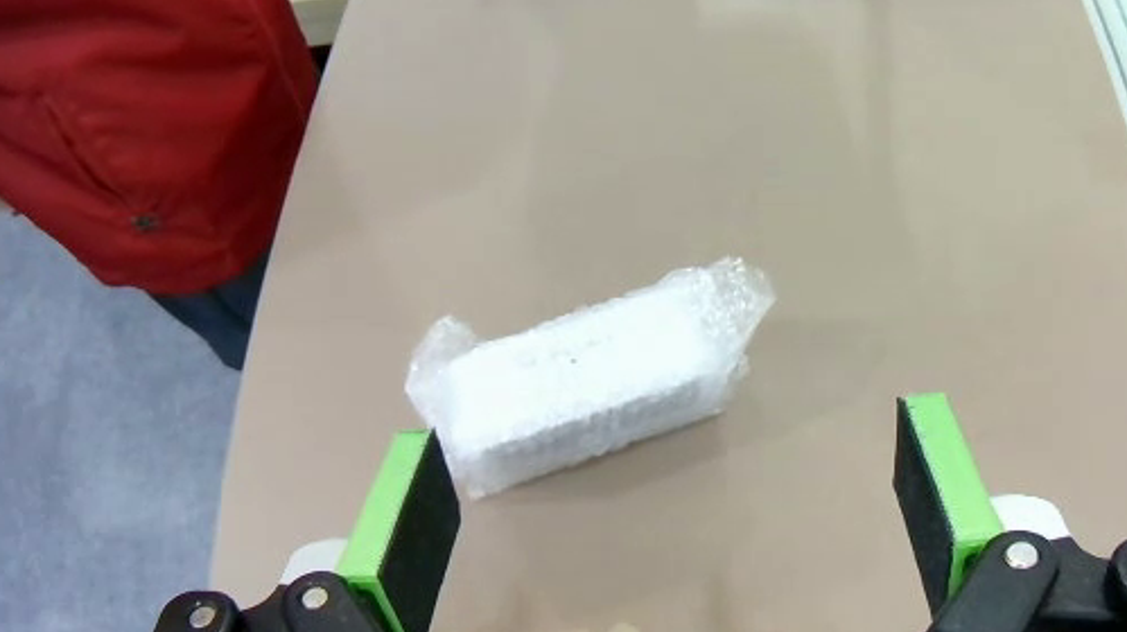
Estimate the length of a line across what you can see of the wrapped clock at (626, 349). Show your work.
True size ≈ 17.7 cm
Edges: (426, 421), (773, 297)
Apparent size = √((773 - 426)² + (421 - 297)²) = 368 px
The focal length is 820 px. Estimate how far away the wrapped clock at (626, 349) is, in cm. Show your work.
Distance = focal length · true size / apparent size = 820 · 17.7 / 368 = 39.4 cm
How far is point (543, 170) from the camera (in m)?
0.53
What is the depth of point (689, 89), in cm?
56.3
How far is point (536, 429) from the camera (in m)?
0.37
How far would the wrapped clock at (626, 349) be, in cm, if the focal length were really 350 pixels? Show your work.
Distance = focal length · true size / apparent size = 350 · 17.7 / 368 = 16.8 cm
